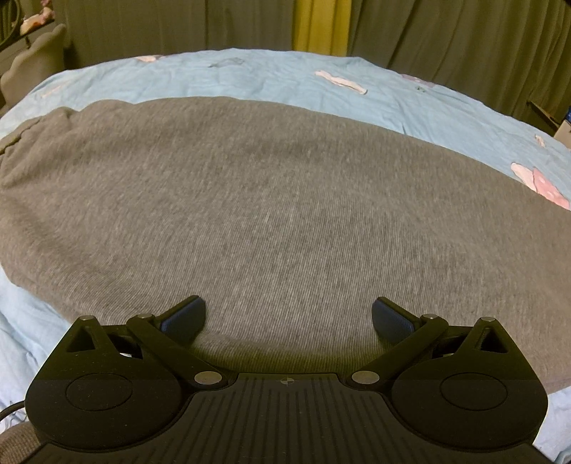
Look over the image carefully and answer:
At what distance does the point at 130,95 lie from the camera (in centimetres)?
28.9

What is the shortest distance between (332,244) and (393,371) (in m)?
0.10

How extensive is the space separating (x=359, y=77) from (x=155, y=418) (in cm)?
47.7

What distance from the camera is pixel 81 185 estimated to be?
165mm

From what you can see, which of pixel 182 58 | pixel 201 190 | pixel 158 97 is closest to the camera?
pixel 201 190

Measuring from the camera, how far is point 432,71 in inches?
34.83

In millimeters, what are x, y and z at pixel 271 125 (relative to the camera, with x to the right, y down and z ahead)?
(-14, -92, 202)

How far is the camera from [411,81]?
16.28 inches

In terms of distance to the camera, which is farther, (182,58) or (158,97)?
(182,58)

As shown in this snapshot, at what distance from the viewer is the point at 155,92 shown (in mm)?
291

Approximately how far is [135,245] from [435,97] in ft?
1.65

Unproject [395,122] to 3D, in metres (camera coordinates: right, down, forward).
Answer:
(0.131, -0.144, 0.289)

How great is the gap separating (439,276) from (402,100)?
0.32 metres

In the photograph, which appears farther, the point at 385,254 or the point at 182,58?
the point at 182,58

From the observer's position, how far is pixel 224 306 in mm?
136

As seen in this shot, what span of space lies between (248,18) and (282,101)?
924 mm

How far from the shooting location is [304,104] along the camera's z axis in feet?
0.94

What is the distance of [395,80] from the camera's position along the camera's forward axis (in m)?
0.40

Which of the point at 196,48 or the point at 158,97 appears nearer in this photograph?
the point at 158,97

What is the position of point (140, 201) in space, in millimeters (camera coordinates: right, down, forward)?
(-103, -27, 166)

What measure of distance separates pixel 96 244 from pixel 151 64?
16.50 inches

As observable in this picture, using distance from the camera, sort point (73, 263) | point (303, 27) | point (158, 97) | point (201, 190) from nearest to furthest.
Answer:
point (73, 263)
point (201, 190)
point (158, 97)
point (303, 27)

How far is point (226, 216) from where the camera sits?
167mm
